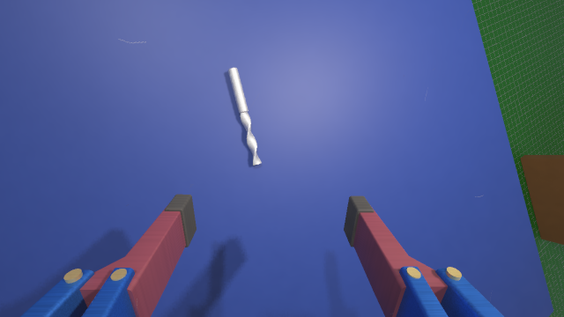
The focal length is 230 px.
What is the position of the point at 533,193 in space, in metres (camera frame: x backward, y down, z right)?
(-1.346, 0.207, 1.498)

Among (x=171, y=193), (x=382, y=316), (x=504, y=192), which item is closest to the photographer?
(x=171, y=193)

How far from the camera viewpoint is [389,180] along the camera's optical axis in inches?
10.88

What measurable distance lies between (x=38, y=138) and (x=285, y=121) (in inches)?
7.80

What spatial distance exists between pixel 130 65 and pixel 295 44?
6.00 inches

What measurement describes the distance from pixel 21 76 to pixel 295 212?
0.248m

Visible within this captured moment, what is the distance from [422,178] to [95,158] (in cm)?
35.2

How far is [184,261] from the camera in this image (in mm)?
206

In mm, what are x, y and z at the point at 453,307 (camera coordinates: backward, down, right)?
(-78, 52, 59)

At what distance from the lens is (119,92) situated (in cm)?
18.6

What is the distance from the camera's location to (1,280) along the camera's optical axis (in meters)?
0.166

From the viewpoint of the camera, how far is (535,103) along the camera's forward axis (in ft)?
4.473

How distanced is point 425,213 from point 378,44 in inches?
8.72

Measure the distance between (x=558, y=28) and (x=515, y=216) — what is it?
1948mm

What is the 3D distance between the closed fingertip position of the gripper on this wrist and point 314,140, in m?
0.127

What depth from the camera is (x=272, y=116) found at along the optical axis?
0.228m

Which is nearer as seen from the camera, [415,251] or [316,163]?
[316,163]

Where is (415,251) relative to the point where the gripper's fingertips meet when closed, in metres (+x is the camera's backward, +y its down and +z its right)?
(-0.158, 0.088, 0.180)

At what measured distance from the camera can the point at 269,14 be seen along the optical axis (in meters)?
0.224

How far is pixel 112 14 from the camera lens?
0.183 m

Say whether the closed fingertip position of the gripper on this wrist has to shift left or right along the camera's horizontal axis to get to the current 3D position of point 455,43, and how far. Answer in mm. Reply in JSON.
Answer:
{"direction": "right", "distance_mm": 240}

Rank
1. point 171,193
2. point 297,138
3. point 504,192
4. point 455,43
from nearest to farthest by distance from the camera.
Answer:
point 171,193 < point 297,138 < point 455,43 < point 504,192

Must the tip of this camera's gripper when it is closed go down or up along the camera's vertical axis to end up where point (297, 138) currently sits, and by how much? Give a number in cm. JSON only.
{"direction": "up", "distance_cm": 5.3}

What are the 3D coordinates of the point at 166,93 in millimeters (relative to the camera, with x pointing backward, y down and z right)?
(-197, -56, -100)

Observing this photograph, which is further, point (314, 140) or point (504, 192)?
point (504, 192)

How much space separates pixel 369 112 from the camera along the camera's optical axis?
26.5 cm
